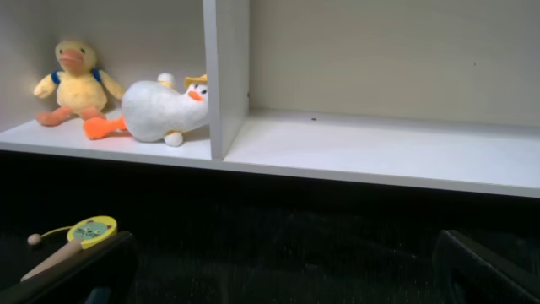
Input: Could you estimate how much farther the spot at (336, 196) is from the camera than the spot at (439, 229)? No need to be exact.
Output: 6 centimetres.
Input: Which is more close to camera, the spot at (187, 127) or the spot at (523, 55)?
Output: The spot at (187, 127).
Input: Does the spot at (85, 62) lie beyond 19 centimetres of the camera? Return a boolean.
Output: True
Input: how far apart the spot at (25, 217) and the spot at (439, 229)
No need to be exact.
Output: 53 centimetres.
Input: What distance separates the spot at (533, 182) from the camera? No need to be exact.
Output: 30 centimetres.
Input: From the camera, how far is the spot at (25, 217)? No need to be exact.
Output: 35 centimetres.
Input: distance between the spot at (336, 196) and the spot at (523, 55)? No need to be exact.
Output: 36 centimetres.
